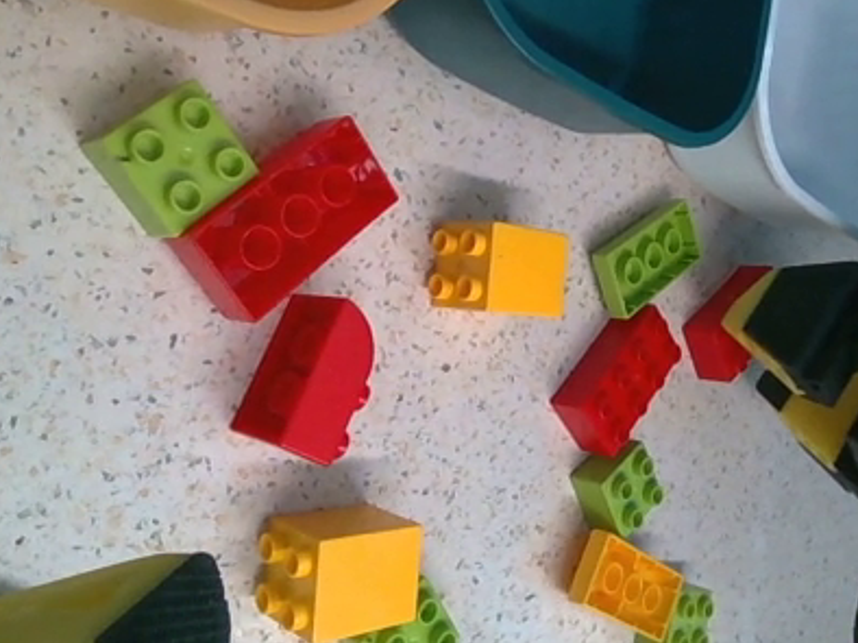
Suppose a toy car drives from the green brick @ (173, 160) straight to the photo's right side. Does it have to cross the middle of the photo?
yes
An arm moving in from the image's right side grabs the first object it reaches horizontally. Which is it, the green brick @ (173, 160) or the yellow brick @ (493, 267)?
the yellow brick
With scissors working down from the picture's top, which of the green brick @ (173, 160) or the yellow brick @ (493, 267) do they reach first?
the green brick
